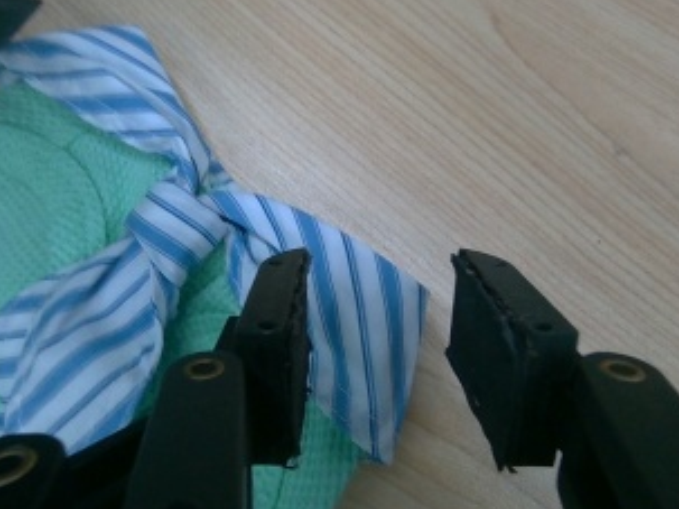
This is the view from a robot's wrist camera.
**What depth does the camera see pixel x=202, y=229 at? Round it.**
It's about 12 cm away.

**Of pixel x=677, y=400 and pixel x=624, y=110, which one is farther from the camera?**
Pixel x=624, y=110 sits farther back.

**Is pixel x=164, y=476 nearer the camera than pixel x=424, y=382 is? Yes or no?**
Yes.

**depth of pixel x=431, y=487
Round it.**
About 13 cm from the camera.

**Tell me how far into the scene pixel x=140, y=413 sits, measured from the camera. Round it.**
Estimated at 11 cm.

